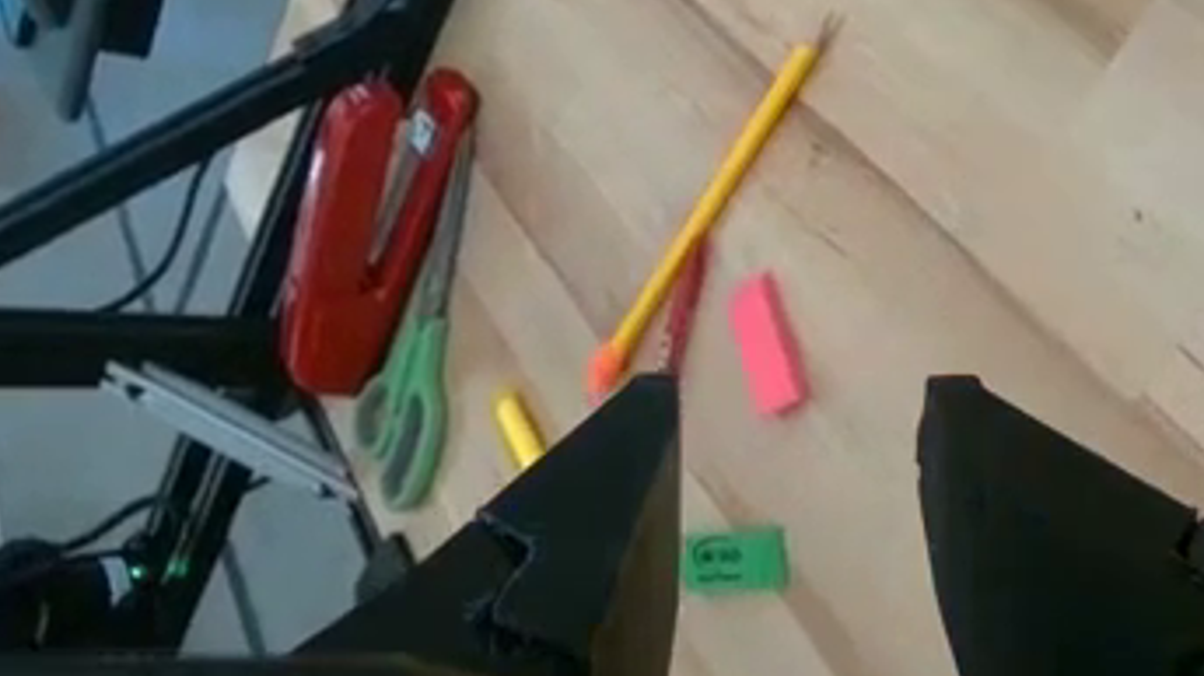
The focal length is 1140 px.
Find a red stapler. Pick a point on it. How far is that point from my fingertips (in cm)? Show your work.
Where the fingertips would meet: at (813, 419), depth ≈ 10.9 cm
Red stapler: at (376, 176), depth ≈ 55.5 cm
Forward = object depth - fingertip depth = 55.5 - 10.9 = 44.6 cm
Right of the fingertips ≈ -17.1 cm
Down from the fingertips ≈ -4.3 cm
Distance = sqrt(forward^2 + right^2 + down^2) = sqrt(44.6^2 + (-17.1)^2 + (-4.3)^2) = 48.0 cm
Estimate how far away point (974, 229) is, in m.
0.350
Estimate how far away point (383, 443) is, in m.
0.588
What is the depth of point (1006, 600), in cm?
8.4
